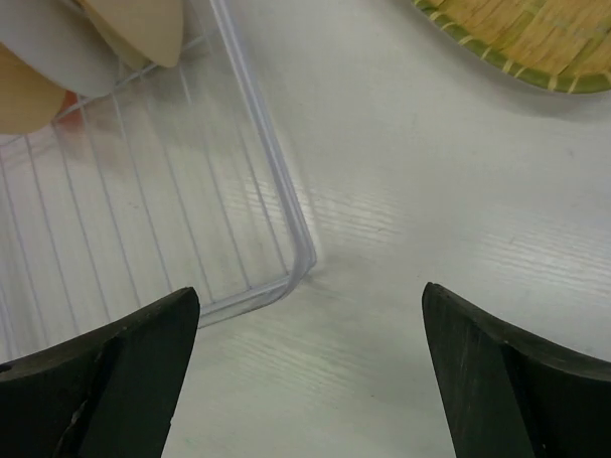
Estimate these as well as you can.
How far are the fingers' ends from the tan plate at [30, 98]?
Something like 26.1 centimeters.

Work out how far left or right the dish rack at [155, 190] is from the claw.
13.2 centimeters to the left, roughly.

tcp to the dish rack along the approach axis, how far
16.2 centimeters ahead.

